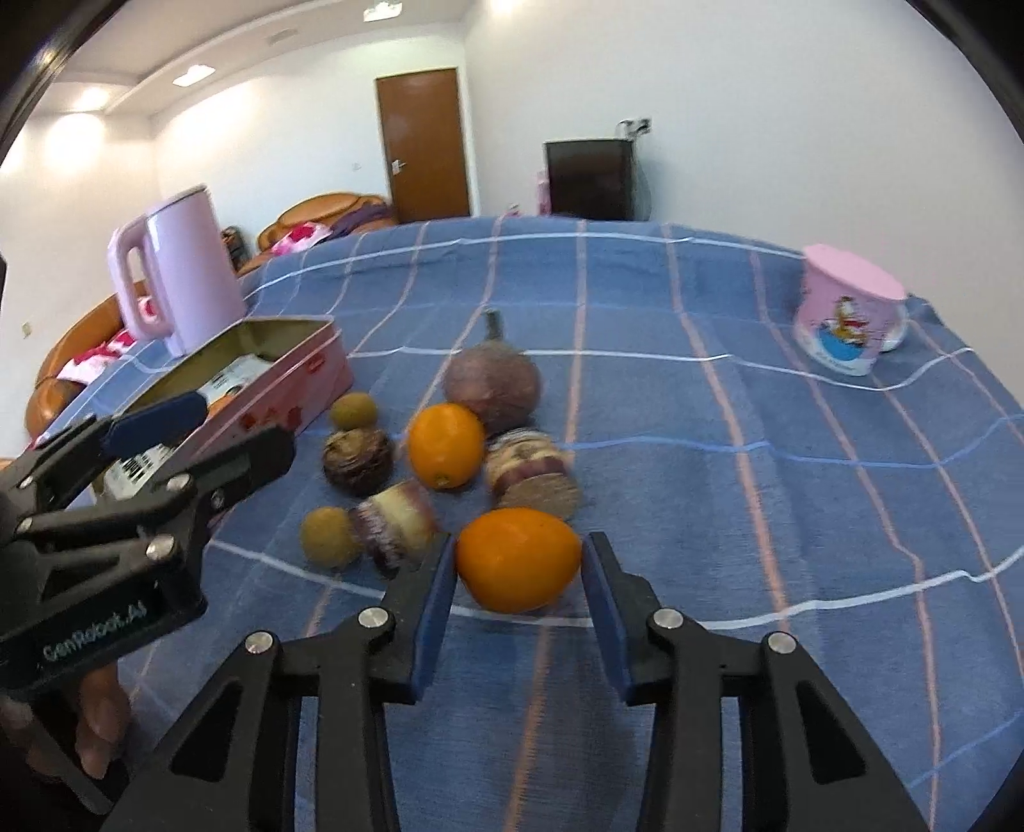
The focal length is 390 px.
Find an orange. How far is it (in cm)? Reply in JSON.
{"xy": [517, 559], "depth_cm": 10.9}
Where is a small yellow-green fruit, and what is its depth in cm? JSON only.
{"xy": [328, 541], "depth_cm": 14.0}
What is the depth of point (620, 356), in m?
0.26
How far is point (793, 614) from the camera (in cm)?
11.0
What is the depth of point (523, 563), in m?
0.11
